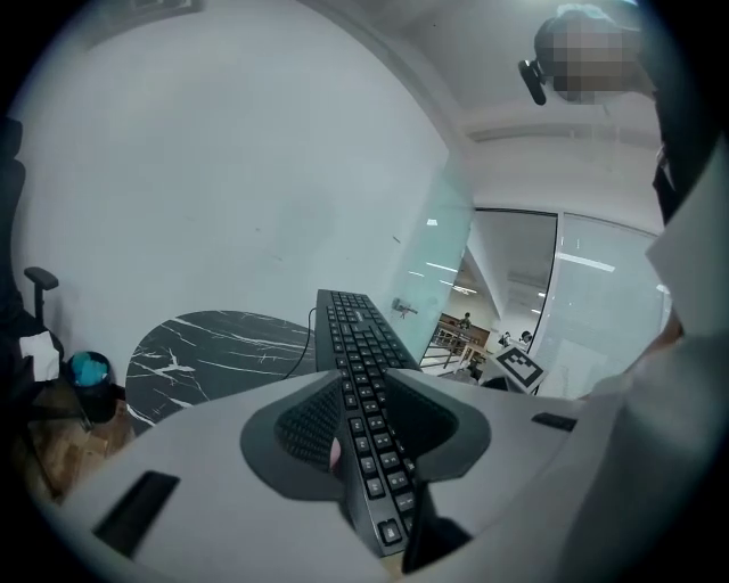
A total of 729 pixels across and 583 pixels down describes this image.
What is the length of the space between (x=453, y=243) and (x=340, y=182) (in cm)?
129.4

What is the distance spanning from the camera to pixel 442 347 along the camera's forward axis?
3424 mm

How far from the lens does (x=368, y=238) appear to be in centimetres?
99.8

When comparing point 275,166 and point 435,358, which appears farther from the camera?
point 435,358

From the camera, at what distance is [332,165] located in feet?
2.454

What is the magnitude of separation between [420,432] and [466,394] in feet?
0.112

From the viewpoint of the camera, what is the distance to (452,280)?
1748mm

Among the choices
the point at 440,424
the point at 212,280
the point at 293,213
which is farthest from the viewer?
the point at 293,213

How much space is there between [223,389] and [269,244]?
0.598 metres

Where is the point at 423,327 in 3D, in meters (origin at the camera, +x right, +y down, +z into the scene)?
(0.577, 0.377, 1.581)

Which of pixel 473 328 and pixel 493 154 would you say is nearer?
pixel 493 154

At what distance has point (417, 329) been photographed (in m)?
1.526

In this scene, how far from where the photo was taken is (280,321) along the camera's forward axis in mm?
784

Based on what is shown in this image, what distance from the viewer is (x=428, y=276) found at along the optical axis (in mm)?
1439

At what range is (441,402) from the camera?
6.5 cm

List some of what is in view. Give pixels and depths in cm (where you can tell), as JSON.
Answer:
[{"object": "keyboard", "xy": [359, 366]}, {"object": "worktop", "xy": [216, 354], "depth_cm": 35.8}]

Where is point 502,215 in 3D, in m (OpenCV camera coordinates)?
(1.672, -0.870, 1.634)

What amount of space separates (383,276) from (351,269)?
0.257 meters
